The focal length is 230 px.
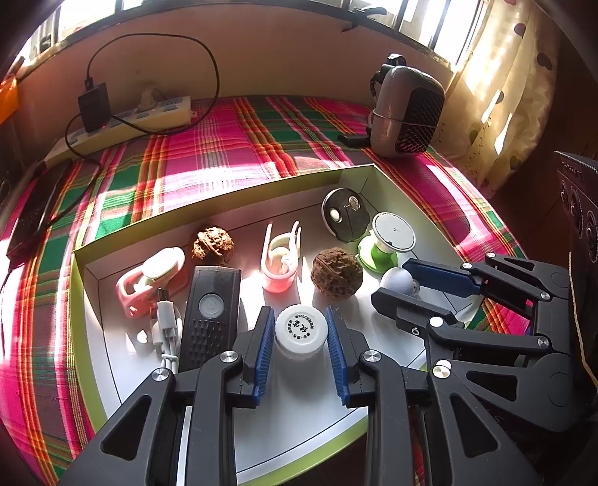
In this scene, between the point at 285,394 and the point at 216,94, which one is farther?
the point at 216,94

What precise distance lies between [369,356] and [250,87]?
462 millimetres

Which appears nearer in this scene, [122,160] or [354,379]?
[354,379]

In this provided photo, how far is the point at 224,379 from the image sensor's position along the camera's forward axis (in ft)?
0.22

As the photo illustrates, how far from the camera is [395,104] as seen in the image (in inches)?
8.29

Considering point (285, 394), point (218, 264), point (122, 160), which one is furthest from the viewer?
point (122, 160)

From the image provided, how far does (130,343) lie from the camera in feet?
0.33

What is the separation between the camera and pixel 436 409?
51 millimetres

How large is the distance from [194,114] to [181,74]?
11.4 cm

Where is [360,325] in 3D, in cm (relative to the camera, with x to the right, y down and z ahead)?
(3.9, 4.5, 13.7)

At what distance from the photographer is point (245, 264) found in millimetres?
146

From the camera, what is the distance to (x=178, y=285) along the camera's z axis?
0.12 m

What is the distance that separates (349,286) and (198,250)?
0.294 ft

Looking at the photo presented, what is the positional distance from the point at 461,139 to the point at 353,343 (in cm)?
74.1

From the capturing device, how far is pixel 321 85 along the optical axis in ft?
1.27

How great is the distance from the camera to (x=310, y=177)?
0.530 ft

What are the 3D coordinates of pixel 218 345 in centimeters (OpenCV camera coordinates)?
(-3.7, 4.2, 9.5)

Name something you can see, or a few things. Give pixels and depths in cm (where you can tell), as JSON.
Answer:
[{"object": "black disc", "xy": [346, 219], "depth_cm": 16.6}, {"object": "small grey dome-headed pin", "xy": [396, 280], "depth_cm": 13.3}, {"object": "white cable", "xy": [166, 329]}, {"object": "black remote", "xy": [211, 318], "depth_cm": 10.2}, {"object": "green spool", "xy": [389, 243], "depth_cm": 13.8}, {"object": "heater", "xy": [407, 112], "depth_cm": 21.3}]
